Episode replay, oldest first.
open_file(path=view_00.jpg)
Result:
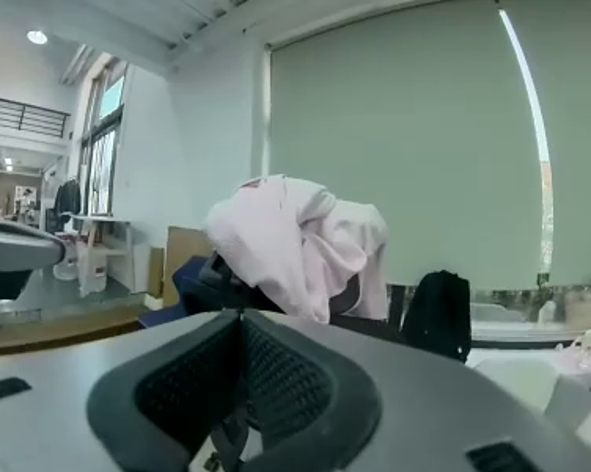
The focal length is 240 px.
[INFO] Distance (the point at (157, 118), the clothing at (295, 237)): 2.75 m.
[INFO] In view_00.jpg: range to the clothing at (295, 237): 0.30 m.
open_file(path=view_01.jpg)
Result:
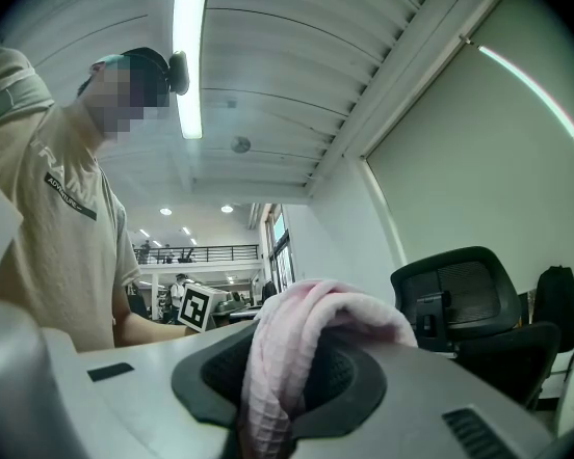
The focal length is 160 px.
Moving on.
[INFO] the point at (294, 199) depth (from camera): 2.75 m.
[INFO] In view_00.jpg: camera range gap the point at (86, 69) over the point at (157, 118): 1.47 m.
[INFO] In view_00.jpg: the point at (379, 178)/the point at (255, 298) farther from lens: The point at (379, 178).
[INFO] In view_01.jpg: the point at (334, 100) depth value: 1.46 m.
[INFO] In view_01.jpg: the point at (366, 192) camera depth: 1.63 m.
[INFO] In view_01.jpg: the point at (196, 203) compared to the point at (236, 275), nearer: The point at (196, 203).
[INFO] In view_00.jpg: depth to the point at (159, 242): 2.19 m.
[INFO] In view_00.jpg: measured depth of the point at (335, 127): 1.53 m.
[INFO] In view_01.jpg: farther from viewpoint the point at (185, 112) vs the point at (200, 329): The point at (185, 112).
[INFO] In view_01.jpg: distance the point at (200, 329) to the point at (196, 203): 2.51 m.
